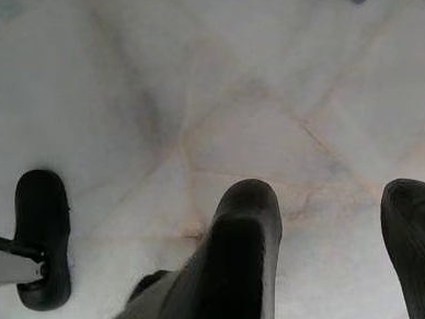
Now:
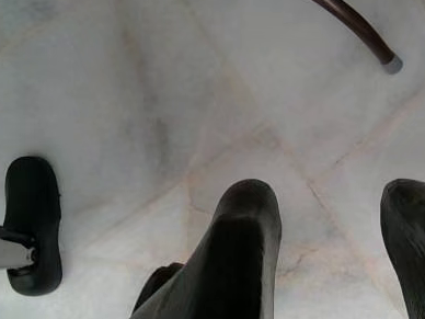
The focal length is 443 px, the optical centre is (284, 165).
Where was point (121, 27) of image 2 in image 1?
[89, 10]
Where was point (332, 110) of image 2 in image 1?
[310, 49]
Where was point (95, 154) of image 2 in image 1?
[88, 136]
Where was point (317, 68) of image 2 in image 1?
[287, 12]
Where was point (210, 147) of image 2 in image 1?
[199, 108]
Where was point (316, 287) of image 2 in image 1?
[329, 224]
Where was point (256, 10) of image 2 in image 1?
out of view
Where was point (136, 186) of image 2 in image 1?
[134, 160]
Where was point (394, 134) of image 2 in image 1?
[375, 61]
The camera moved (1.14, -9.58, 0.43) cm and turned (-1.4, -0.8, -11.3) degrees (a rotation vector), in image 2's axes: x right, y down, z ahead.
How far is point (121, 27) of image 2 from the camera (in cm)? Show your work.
In image 1: (89, 10)
Lens distortion: small
Corrected for the turn = (89, 10) rotated by (1.4, 0.8, 11.3) degrees = (130, -36)
Parallax in y = -36 - 27 = -63 px
Pixels from centre = -36 - 165 = -201 px
Depth = (focal length * move down - pixels from centre * move ahead) / parallax = (443 * (-9.58) - (-201) * 0.43) / (-63) = (-4243.94 - (-86.43)) / (-63) = -4157.51 / (-63) = 66.0 cm
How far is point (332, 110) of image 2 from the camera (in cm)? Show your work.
In image 1: (310, 49)
Lens distortion: small
Corrected for the turn = (310, 49) rotated by (1.4, 0.8, 11.3) degrees = (340, 45)
Parallax in y = 45 - 110 = -65 px
Pixels from centre = 45 - 165 = -120 px
Depth = (focal length * move down - pixels from centre * move ahead) / parallax = (443 * (-9.58) - (-120) * 0.43) / (-65) = (-4243.94 - (-51.6)) / (-65) = -4192.34 / (-65) = 64.5 cm
